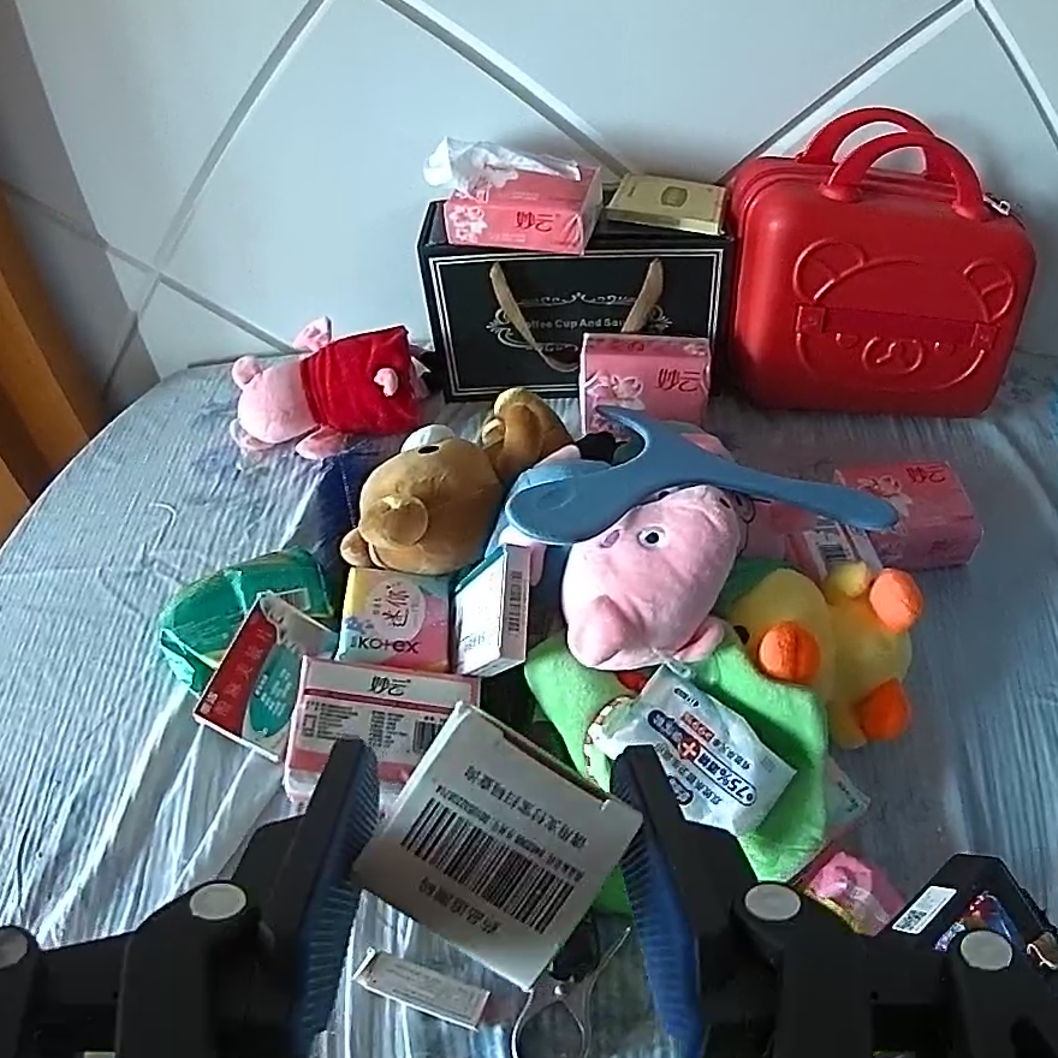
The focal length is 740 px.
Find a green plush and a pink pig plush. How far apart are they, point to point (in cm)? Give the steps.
Green plush: at (785, 713), depth ≈ 40.6 cm
Pink pig plush: at (645, 582), depth ≈ 39.3 cm
Difference across the image ≈ 12.0 cm
Depth difference = 40.6 − 39.3 = 1.3 cm
Total distance = √(difference across the image² + depth difference²) = √(12.0² + 1.3²) = 12.1 cm
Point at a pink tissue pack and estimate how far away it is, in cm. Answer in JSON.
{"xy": [658, 376], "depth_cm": 62.2}
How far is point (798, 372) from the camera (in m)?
0.628
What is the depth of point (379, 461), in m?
0.682
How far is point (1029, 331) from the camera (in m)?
0.712
